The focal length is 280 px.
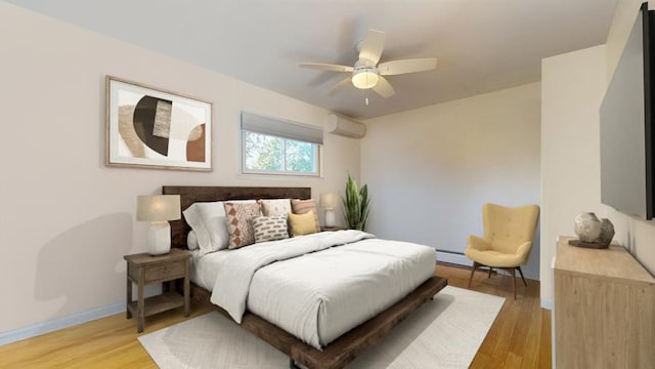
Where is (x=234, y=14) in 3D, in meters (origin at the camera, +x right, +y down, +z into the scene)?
(-0.75, -1.38, 2.26)

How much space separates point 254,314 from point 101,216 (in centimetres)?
176

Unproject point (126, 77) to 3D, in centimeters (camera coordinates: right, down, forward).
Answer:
(-195, -104, 270)

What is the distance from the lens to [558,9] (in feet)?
7.15

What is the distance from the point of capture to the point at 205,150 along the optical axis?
3.28 m

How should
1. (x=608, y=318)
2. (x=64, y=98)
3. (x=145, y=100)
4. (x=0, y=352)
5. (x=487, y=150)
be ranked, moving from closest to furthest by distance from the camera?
(x=608, y=318) → (x=0, y=352) → (x=64, y=98) → (x=145, y=100) → (x=487, y=150)

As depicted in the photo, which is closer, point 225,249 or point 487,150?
point 225,249

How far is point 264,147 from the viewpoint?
4090mm

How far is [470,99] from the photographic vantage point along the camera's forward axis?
4.25 m

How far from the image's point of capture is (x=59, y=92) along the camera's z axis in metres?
2.37

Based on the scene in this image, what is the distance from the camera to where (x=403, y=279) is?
236 centimetres

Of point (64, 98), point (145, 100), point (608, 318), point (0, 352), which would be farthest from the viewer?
point (145, 100)

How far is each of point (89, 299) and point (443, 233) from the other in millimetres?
4484

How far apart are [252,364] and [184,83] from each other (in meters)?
2.86

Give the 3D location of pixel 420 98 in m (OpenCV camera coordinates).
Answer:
(1.43, -1.32, 4.29)

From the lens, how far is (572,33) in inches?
97.4

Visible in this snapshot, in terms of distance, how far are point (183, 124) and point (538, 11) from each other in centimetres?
346

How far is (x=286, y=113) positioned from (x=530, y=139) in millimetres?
3420

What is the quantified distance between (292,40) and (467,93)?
110 inches

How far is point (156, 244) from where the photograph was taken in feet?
8.20

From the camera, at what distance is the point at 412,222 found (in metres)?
4.86

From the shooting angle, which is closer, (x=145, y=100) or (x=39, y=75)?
(x=39, y=75)

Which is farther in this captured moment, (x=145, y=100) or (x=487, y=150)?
(x=487, y=150)
